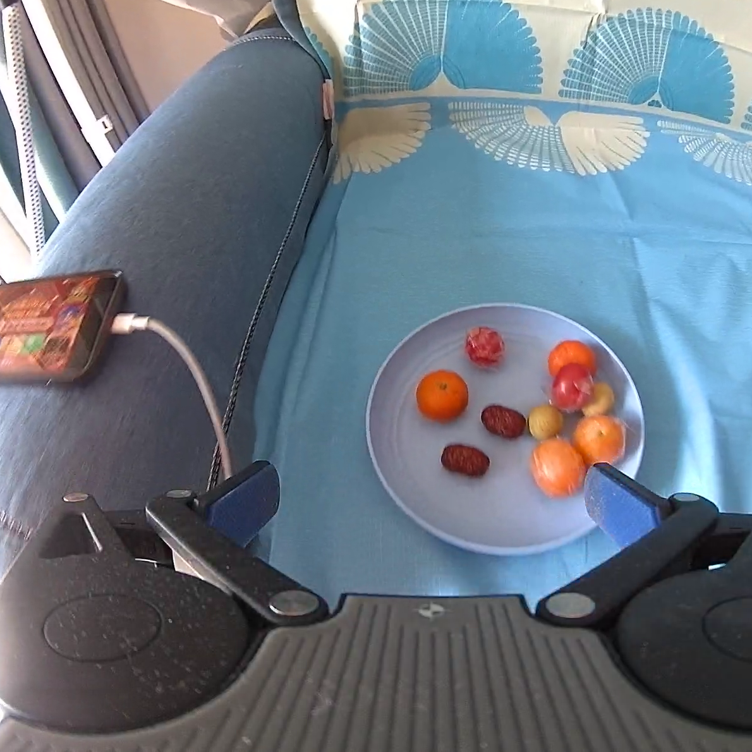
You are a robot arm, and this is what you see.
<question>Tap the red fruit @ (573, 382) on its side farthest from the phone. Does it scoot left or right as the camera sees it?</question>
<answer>Left.</answer>
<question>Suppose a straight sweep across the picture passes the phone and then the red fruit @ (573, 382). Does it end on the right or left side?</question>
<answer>Right.</answer>
